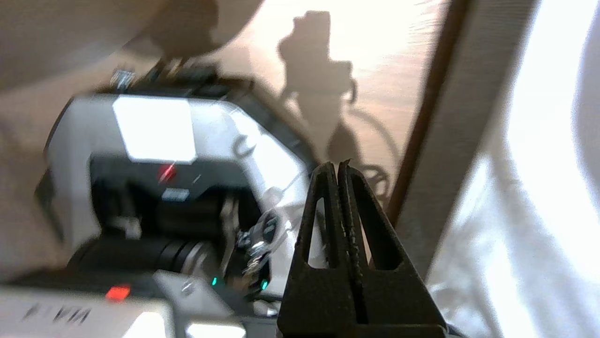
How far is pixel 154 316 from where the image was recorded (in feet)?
1.016

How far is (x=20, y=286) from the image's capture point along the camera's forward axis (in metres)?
0.343

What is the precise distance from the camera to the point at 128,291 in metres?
0.337

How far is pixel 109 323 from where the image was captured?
0.976 ft

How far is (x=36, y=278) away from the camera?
14.01 inches
